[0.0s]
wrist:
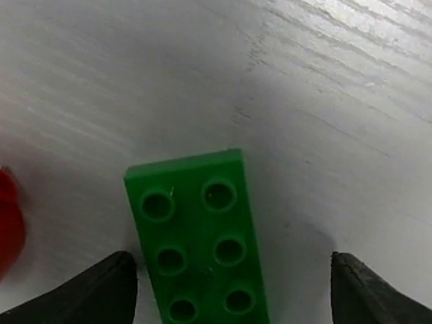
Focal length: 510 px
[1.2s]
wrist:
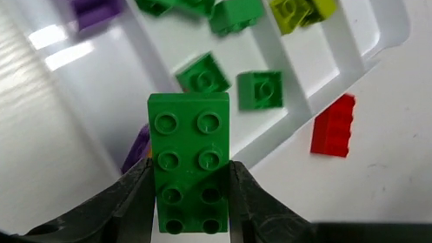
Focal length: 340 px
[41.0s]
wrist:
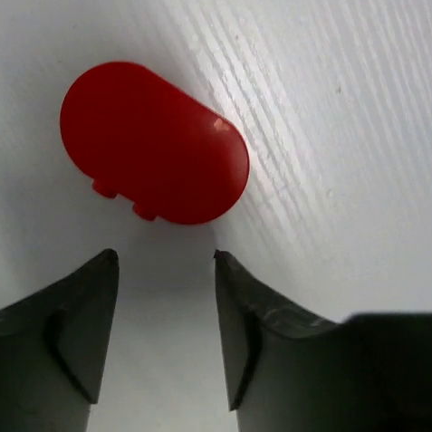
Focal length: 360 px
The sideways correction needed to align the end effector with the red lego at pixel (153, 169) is 0.004 metres to the left.
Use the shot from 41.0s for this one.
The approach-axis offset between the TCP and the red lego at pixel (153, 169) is 0.015 metres.
